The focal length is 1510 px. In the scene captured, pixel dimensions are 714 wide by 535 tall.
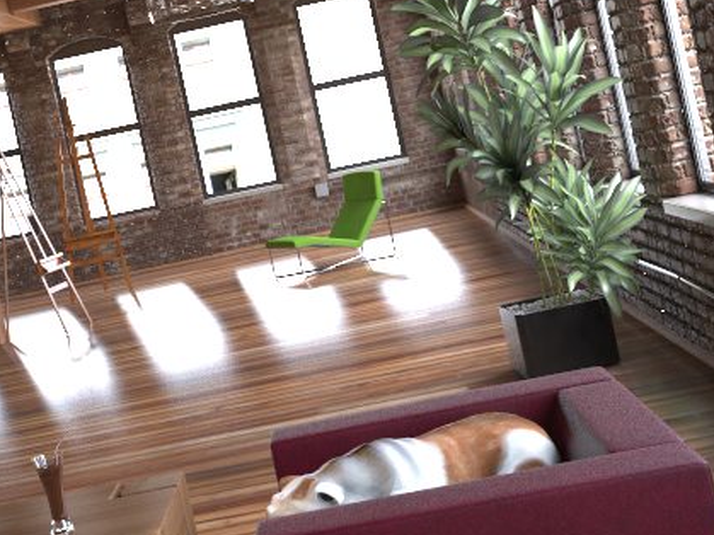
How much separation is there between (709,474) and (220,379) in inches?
237

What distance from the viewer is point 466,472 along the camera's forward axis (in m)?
3.44

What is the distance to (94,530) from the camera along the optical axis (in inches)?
135

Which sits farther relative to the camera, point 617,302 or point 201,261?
point 201,261

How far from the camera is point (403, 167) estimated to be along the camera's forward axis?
57.8 feet

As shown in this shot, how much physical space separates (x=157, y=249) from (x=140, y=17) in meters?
2.72

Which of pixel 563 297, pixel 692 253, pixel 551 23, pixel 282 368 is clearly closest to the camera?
pixel 692 253

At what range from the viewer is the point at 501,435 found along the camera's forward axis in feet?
11.5

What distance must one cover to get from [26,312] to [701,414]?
10806 mm

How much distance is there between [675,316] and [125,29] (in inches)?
446

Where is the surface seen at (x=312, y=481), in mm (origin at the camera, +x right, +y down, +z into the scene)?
(-100, 464, 3348)

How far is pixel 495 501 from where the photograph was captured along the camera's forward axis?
2906 millimetres

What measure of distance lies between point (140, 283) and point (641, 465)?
13550 millimetres

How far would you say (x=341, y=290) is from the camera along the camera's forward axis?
11.9 m

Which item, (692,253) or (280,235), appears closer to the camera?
(692,253)

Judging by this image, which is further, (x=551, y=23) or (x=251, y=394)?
(x=551, y=23)

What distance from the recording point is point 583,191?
734cm

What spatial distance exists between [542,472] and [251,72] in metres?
14.9

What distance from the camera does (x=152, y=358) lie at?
10.2 metres

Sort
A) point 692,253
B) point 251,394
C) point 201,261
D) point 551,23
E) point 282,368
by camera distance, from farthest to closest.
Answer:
point 201,261
point 551,23
point 282,368
point 251,394
point 692,253

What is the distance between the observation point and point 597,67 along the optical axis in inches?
324

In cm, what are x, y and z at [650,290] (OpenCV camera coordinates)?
(143, 10, 767)

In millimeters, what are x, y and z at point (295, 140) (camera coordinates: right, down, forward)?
(-714, -1478, 17548)
